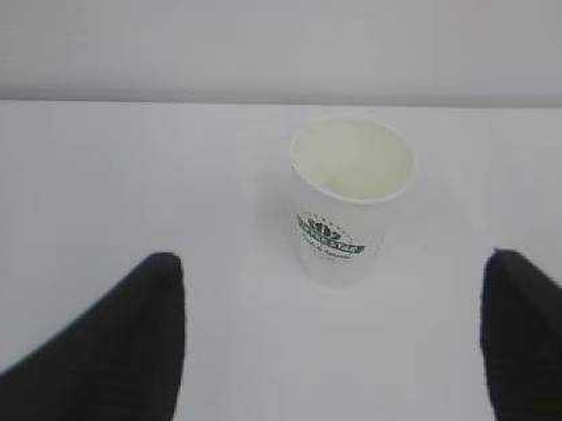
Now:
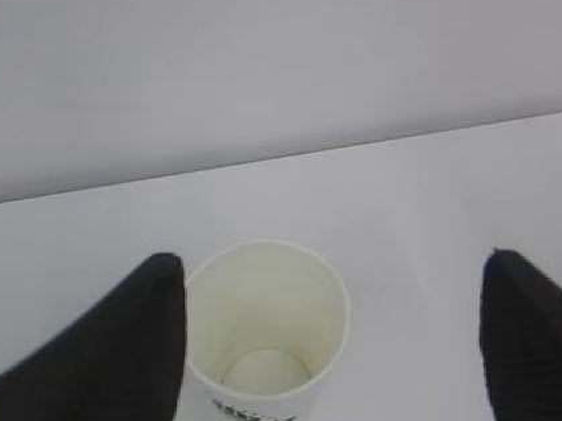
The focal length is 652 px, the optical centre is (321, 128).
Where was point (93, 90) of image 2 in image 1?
[231, 19]
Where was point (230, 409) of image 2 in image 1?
[318, 224]
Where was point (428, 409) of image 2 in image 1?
[461, 287]
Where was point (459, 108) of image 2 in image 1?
[512, 92]
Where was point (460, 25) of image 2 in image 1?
[523, 13]
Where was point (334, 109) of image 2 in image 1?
[409, 72]
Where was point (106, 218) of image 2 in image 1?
[221, 123]
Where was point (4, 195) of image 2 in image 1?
[140, 101]
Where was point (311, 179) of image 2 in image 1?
[384, 123]
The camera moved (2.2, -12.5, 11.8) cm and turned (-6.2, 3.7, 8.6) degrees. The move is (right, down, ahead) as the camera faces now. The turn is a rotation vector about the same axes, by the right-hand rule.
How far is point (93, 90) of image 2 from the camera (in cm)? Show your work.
Match in image 1: (231, 19)
Lens distortion: small
Corrected for the turn = (231, 19) rotated by (6.2, -3.7, -8.6) degrees = (164, -38)
Disparity in y = -38 - 90 = -128 px
Pixels from centre = -38 - 128 = -166 px
Depth = (focal length · move down - pixels from centre · move ahead) / disparity = (652 · (-12.5) - (-166) · 11.8) / (-128) = (-8150 - (-1958.8)) / (-128) = -6191.2 / (-128) = 48.4 cm
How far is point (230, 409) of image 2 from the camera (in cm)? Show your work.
Match in image 1: (318, 224)
Lens distortion: small
Corrected for the turn = (318, 224) rotated by (6.2, -3.7, -8.6) degrees = (285, 156)
Disparity in y = 156 - 409 = -253 px
Pixels from centre = 156 - 128 = 28 px
Depth = (focal length · move down - pixels from centre · move ahead) / disparity = (652 · (-12.5) - 28 · 11.8) / (-253) = (-8150 - 330.4) / (-253) = -8480.4 / (-253) = 33.5 cm
